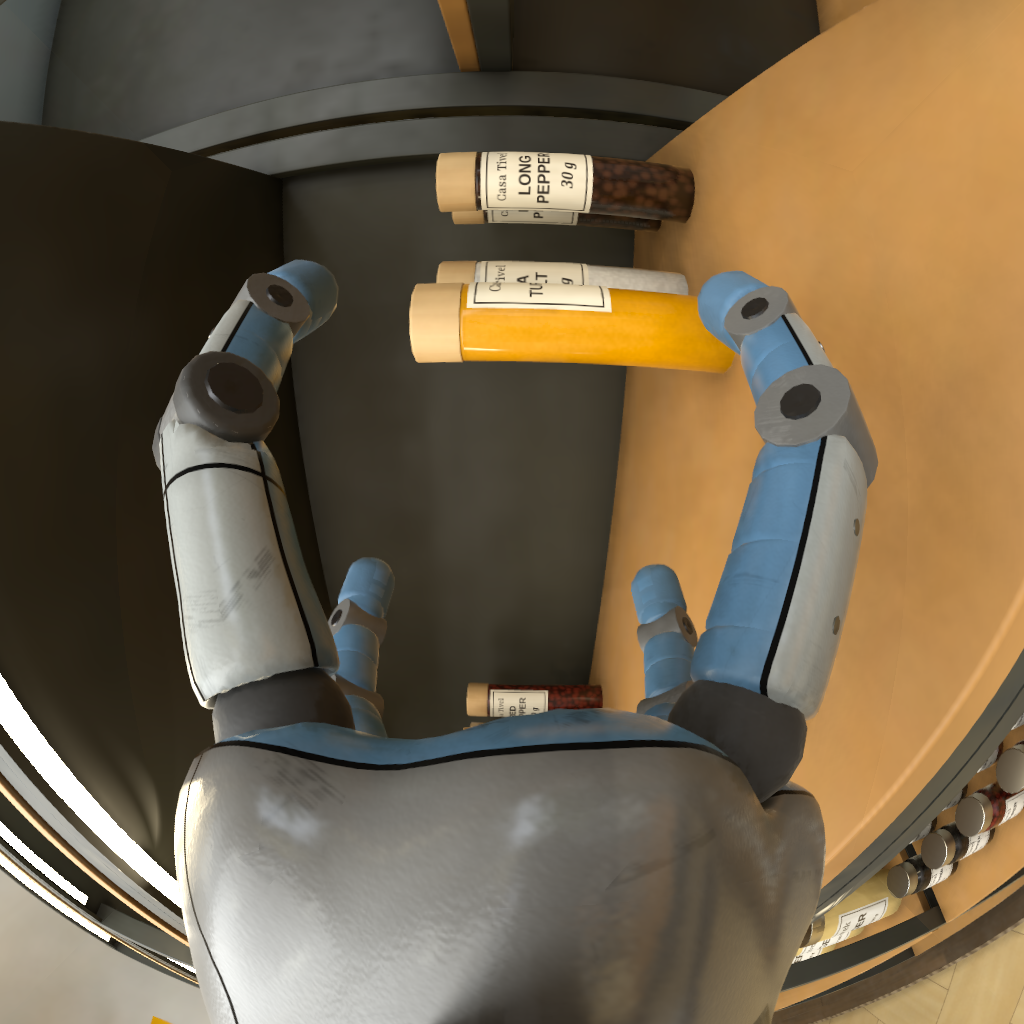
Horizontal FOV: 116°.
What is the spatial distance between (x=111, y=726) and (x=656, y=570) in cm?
26.1

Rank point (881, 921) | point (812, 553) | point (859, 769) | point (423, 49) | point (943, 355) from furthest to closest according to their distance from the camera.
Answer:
point (881, 921), point (423, 49), point (859, 769), point (943, 355), point (812, 553)

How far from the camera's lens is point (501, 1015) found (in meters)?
0.020

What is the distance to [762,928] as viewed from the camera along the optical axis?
2.9 centimetres

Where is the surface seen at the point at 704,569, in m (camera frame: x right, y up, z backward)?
(0.092, -0.028, -0.229)

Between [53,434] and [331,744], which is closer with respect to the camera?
[331,744]

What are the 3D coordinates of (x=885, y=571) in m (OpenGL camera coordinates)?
(0.092, -0.015, -0.100)

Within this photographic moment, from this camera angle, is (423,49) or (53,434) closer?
(53,434)

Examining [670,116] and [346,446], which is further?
[346,446]

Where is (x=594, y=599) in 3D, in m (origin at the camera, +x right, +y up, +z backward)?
(0.085, -0.090, -0.510)

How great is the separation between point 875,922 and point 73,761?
992 mm

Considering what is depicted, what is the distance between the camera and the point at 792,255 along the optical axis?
5.35 inches

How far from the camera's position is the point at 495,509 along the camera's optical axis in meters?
0.464

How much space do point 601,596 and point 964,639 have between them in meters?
0.442

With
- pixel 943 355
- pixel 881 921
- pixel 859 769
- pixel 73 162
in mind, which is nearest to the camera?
pixel 943 355

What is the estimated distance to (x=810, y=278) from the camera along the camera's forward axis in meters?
0.127

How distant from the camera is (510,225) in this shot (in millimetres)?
351

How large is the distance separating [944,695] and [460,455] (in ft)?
1.316

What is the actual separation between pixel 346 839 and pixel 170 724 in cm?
29.1

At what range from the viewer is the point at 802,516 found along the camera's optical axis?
49 mm

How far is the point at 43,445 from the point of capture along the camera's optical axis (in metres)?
0.146

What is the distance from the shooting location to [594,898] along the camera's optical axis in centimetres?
2.5

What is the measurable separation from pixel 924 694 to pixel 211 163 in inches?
16.35
